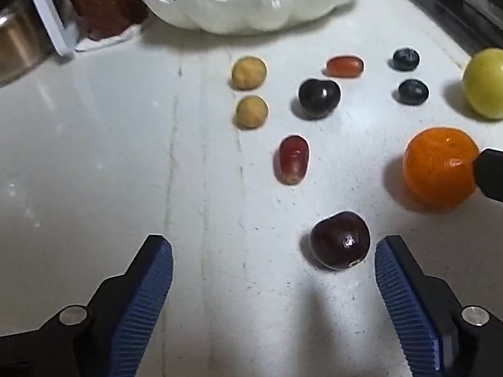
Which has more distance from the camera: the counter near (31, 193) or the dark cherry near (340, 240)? The counter.
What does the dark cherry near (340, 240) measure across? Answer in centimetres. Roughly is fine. 3 cm.
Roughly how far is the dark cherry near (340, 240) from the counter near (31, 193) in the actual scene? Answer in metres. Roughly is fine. 0.24 m.
